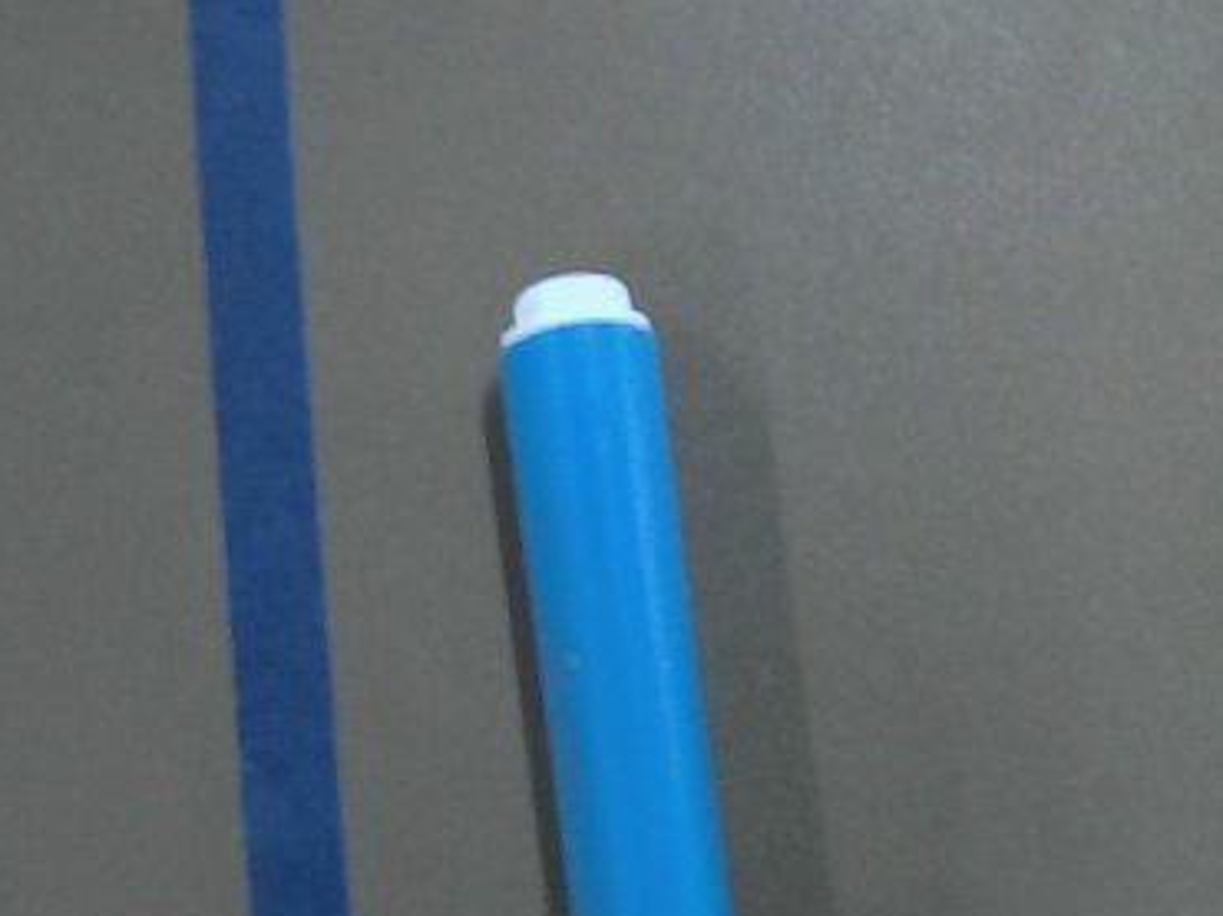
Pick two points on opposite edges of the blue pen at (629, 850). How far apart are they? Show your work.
True size ~ 1.5 cm
Edges: (566, 859), (720, 838)
Size in the image = sqrt((720 - 566)**2 + (859 - 838)**2) = 155 px
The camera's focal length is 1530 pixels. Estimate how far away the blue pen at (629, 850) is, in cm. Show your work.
Depth = focal length * true size / size in the image = 1530 * 1.5 / 155 = 14.8 cm
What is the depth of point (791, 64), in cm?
16.3
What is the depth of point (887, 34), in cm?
16.4
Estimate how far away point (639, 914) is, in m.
0.143
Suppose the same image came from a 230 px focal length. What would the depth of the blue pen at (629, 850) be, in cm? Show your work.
Depth = focal length * true size / size in the image = 230 * 1.5 / 155 = 2.2 cm
